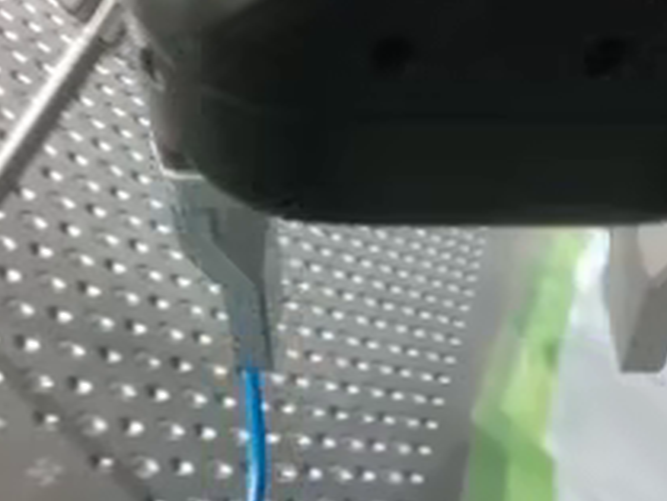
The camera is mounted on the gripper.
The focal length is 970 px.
**Find the distance between the surface at (333,250) and the surface at (186,327).
A: 13 centimeters B: 28 centimeters C: 131 centimeters D: 61 centimeters**
A

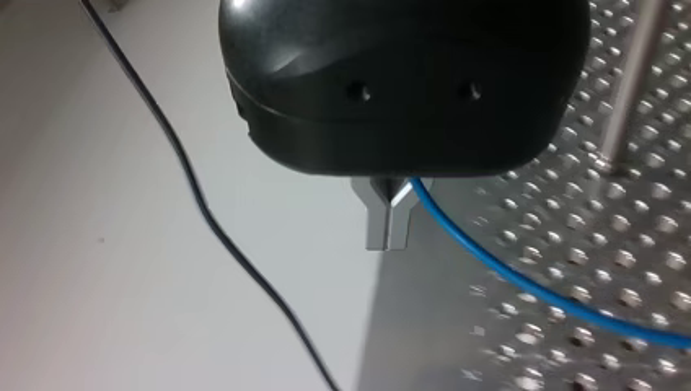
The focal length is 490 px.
**Find the distance between the surface at (559,316) and the surface at (186,325).
A: 30 centimeters B: 18 centimeters C: 48 centimeters**
B

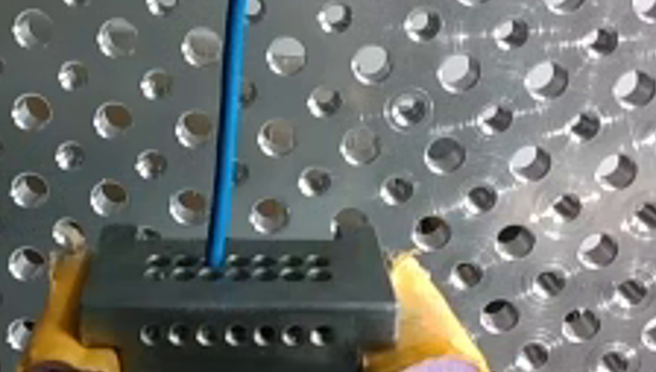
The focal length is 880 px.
**Find the distance between the surface at (616,136) and the surface at (361,250).
A: 22 centimeters B: 94 centimeters C: 11 centimeters D: 45 centimeters**
C

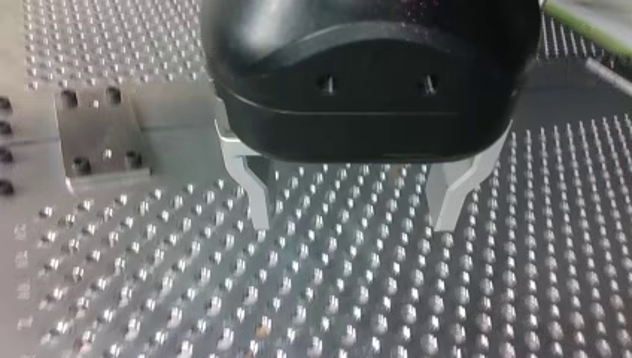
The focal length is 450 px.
**Find the distance between the surface at (27,51) and the surface at (593,58).
A: 161 centimeters B: 103 centimeters C: 66 centimeters**
C

